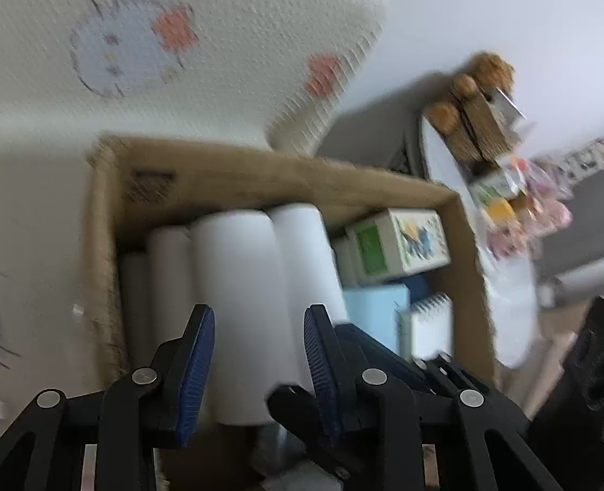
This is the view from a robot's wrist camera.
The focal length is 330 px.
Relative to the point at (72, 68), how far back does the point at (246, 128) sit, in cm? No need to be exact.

18

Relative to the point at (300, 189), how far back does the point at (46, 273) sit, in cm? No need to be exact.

3

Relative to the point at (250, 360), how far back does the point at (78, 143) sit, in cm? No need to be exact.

11

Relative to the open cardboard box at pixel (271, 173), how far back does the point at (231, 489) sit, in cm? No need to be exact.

9

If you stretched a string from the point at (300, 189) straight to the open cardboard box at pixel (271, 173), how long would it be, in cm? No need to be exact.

3

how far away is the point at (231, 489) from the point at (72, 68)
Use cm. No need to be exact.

41

